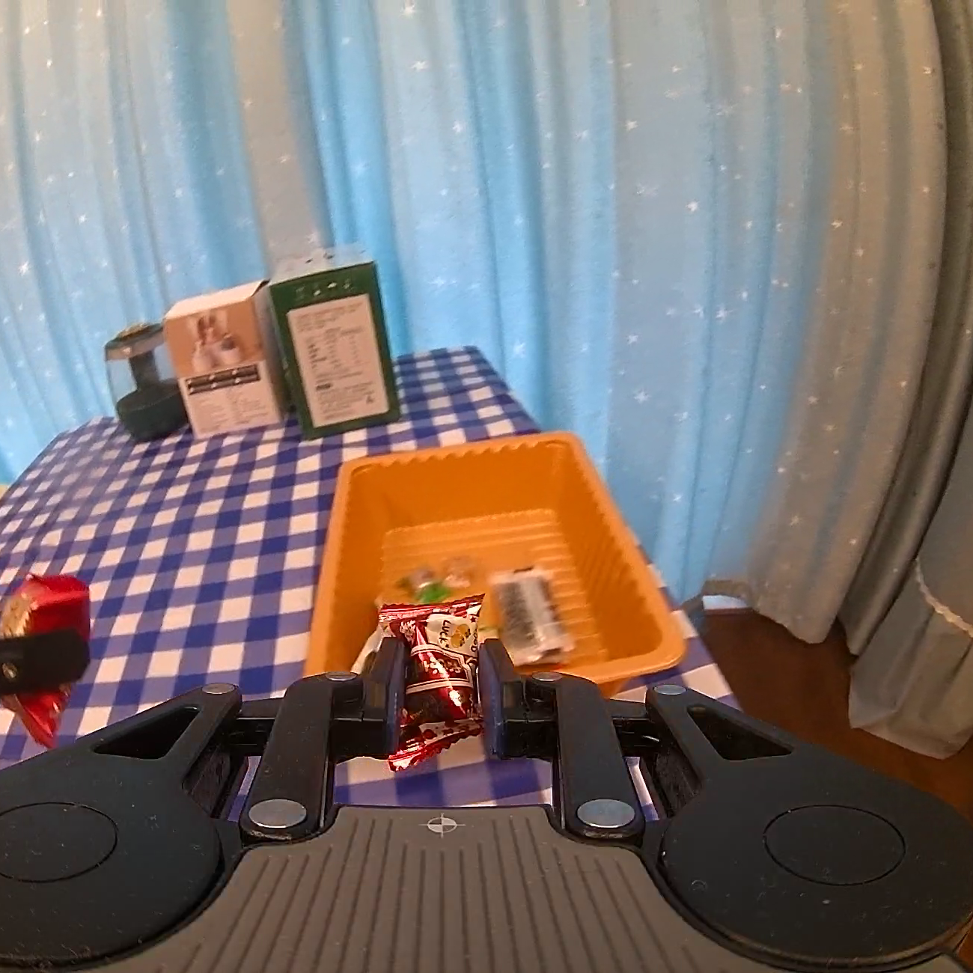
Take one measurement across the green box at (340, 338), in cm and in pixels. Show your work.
Physical span ≈ 12.3 cm
Edges: (281, 352), (385, 329)
Span in the image = √((385 − 281)² + (352 − 329)²) = 107 px
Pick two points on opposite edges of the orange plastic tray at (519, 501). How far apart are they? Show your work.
Physical span ≈ 22.4 cm
Edges: (325, 546), (649, 568)
Span in the image = √((649 − 325)² + (568 − 546)²) = 325 px
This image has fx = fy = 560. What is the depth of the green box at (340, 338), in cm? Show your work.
Depth = focal length × physical span / span in the image = 560 × 12.3 / 107 = 64.4 cm
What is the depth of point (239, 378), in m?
0.700
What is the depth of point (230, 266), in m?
0.933
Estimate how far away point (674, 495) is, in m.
1.034
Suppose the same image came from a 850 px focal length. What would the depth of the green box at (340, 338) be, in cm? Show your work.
Depth = focal length × physical span / span in the image = 850 × 12.3 / 107 = 97.7 cm
